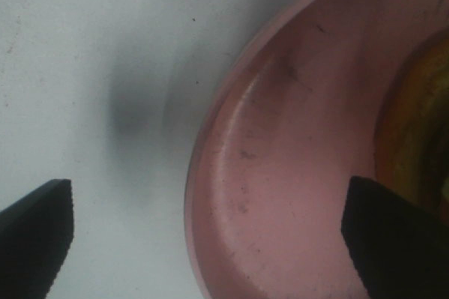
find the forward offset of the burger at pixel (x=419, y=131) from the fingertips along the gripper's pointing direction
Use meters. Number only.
0.032
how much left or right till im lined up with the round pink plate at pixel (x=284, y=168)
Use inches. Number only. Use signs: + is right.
+1.2
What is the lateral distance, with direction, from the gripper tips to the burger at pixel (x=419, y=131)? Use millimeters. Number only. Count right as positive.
+83
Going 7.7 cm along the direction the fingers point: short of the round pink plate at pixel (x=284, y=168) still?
no
